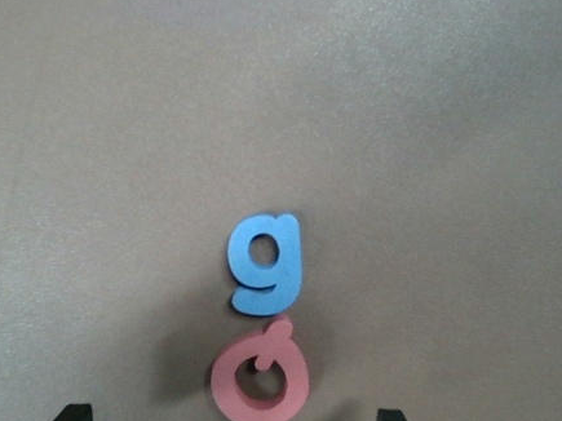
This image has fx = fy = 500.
point (58, 358) distance from lens = 167 millimetres.
camera range to point (14, 217) = 165 millimetres.
depth at point (169, 76) = 166 millimetres.
d(point (445, 34), point (14, 217)) = 155 millimetres.
3D dist point (304, 92) to point (520, 53) = 73 millimetres.
